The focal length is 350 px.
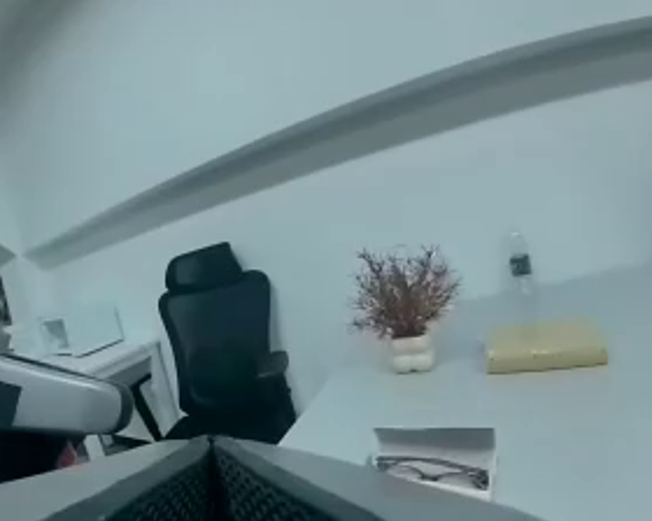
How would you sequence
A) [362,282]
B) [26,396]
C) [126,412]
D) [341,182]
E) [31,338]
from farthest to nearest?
[31,338], [341,182], [362,282], [126,412], [26,396]

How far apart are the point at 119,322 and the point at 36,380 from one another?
6.673 feet

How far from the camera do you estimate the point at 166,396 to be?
169.5 centimetres

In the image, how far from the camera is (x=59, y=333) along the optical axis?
1.540 m

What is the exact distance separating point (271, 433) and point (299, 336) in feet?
1.373

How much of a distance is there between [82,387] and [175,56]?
63.04 inches

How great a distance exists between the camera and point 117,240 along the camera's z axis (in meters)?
1.733

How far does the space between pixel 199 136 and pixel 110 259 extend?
0.997m

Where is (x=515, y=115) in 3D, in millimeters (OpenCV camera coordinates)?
(655, -476, 1149)

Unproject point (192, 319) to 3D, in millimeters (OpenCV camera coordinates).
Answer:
(-580, 266, 1454)

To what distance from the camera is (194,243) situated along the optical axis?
5.165 feet

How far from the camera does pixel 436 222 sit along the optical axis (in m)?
1.269

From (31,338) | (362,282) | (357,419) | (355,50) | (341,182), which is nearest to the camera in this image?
(357,419)

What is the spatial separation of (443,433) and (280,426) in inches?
38.86

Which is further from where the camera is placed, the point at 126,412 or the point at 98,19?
the point at 98,19

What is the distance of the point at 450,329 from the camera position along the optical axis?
39.61 inches

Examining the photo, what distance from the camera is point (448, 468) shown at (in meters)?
0.414

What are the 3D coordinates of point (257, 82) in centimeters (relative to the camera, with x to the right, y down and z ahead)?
(-22.8, -67.3, 123.2)

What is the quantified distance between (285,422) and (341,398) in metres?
0.708

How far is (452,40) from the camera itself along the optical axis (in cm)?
103.6

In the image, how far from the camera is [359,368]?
2.838 feet

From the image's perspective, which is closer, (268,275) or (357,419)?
(357,419)

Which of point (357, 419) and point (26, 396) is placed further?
point (357, 419)
